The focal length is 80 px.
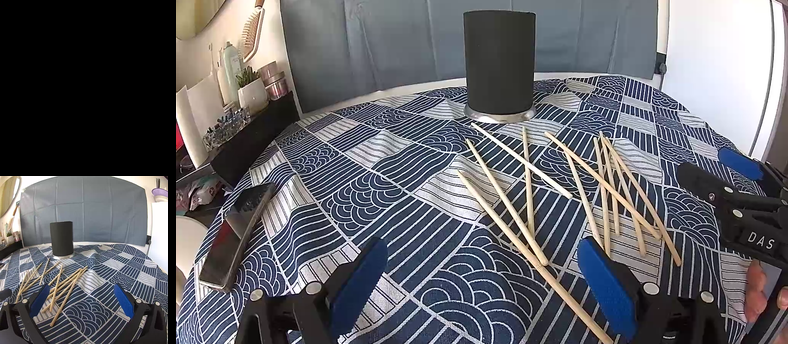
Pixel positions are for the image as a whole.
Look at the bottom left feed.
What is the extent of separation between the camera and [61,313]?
12.4 cm

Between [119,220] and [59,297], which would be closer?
[59,297]

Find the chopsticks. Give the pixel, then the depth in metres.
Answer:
(58, 279), 0.206 metres

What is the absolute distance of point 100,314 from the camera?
12.5cm

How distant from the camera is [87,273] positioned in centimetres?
24.7

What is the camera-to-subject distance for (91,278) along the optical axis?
0.22 metres

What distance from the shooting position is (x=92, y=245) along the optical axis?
508 millimetres

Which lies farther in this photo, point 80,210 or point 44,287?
point 80,210

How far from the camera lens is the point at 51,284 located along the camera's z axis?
19.7 cm

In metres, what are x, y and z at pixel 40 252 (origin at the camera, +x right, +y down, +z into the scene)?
(-0.259, -0.046, 0.427)

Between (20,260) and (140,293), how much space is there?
532 millimetres

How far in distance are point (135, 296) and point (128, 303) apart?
13.1cm

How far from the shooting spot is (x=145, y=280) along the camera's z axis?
203mm

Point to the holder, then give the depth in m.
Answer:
(61, 239), 0.317 m

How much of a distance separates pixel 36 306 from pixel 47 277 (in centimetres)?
17.2

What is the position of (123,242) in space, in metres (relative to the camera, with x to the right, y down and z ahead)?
(0.333, -0.148, 0.595)

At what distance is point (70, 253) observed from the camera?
14.24 inches

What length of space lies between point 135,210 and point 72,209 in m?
0.52

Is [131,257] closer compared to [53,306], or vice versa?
[53,306]
